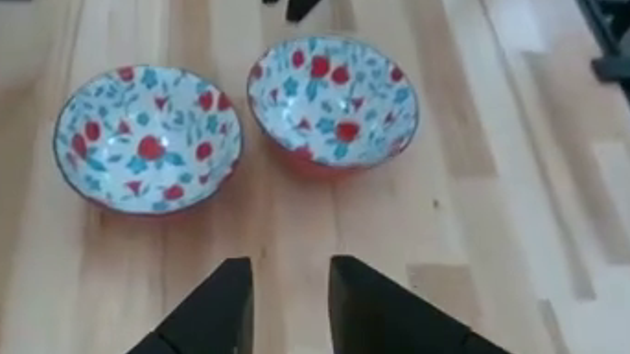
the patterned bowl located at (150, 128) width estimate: 12.1 cm
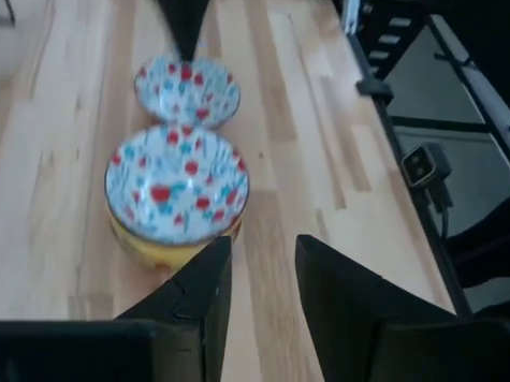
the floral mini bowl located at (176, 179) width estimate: 11.8 cm
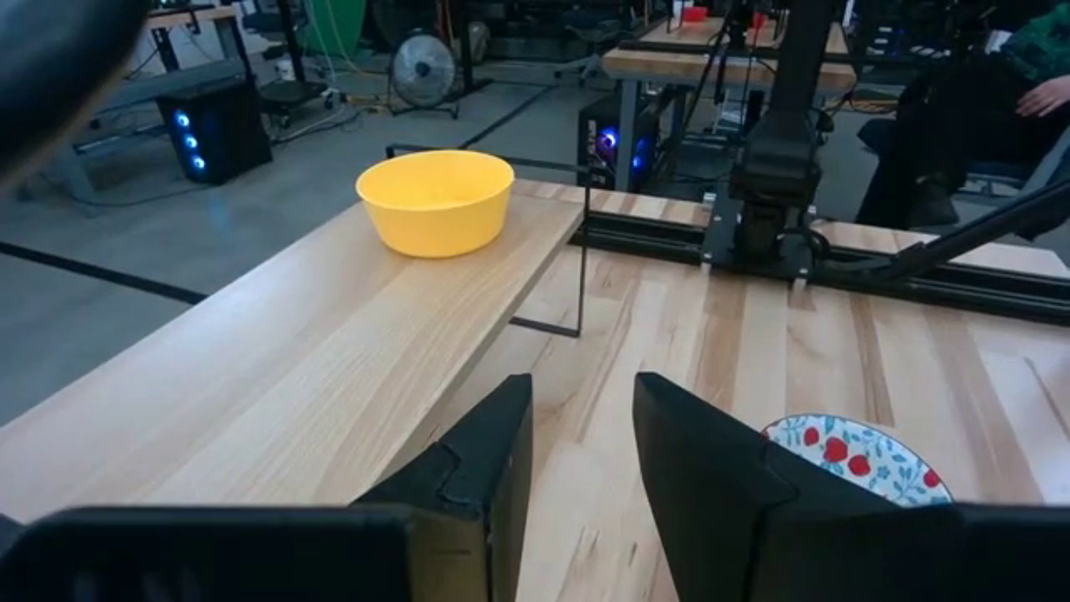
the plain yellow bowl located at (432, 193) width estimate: 10.0 cm
